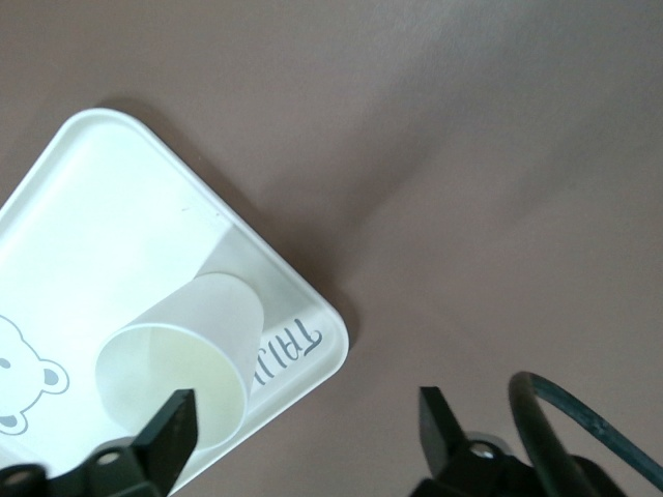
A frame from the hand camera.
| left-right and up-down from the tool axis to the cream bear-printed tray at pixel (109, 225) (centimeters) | left by 13.0 / up by 6.5 |
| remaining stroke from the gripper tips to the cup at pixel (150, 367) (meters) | 0.054 |
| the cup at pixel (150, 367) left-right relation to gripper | left |
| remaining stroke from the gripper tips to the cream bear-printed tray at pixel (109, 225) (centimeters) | 9.7 |
